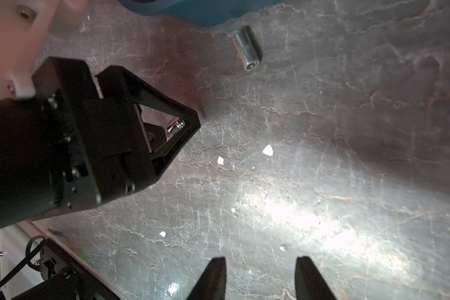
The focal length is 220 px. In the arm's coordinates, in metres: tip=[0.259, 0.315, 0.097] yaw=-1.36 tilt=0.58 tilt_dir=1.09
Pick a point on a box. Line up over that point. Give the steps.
Box: pixel (201, 1)
Where the gripper would land: (307, 204)
Error right in the picture ≈ -0.050 m
Error up in the picture ≈ 0.124 m
Picture right, in the arm's axes = (cos(yaw), sin(yaw)) = (cos(-1.36), sin(-1.36)) = (0.209, -0.978)
Picture up, in the arm's axes = (-sin(yaw), cos(yaw)) = (0.978, 0.209)
Move = error right · picture right + error up · picture up = -0.050 · (0.209, -0.978) + 0.124 · (0.978, 0.209) = (0.111, 0.075) m
New position = tip + move = (0.259, 0.315) + (0.111, 0.075) = (0.370, 0.390) m
Length of the move = √(0.111² + 0.075²) = 0.134 m
Lined up before moving (within 0.02 m)? 0.134 ≥ 0.02, so no
